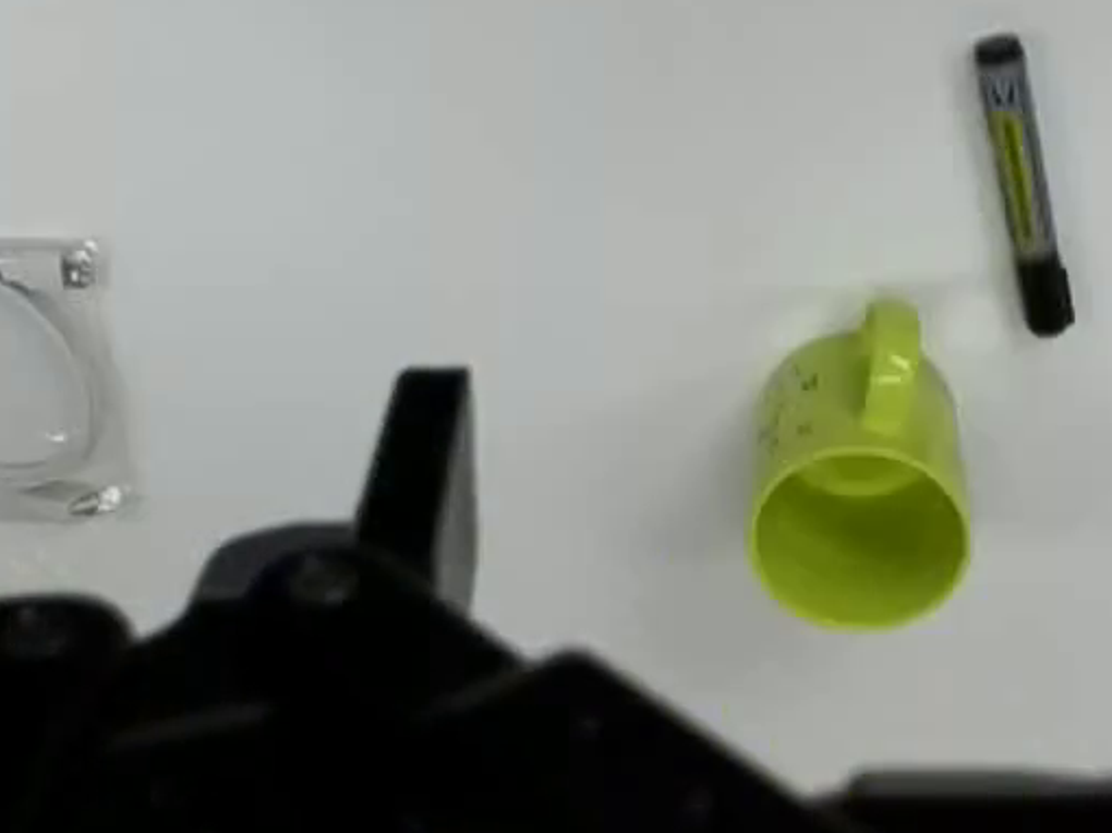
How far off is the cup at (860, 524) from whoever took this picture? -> 0.688 m
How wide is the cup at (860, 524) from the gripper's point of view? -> 0.078 m
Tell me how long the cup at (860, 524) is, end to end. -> 0.125 m
